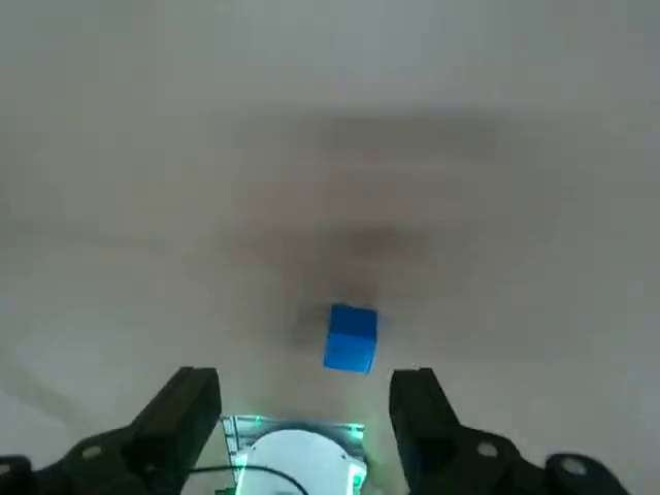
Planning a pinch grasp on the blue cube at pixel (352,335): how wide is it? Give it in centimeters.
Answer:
4.7 cm
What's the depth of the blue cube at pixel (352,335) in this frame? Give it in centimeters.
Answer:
39.1 cm
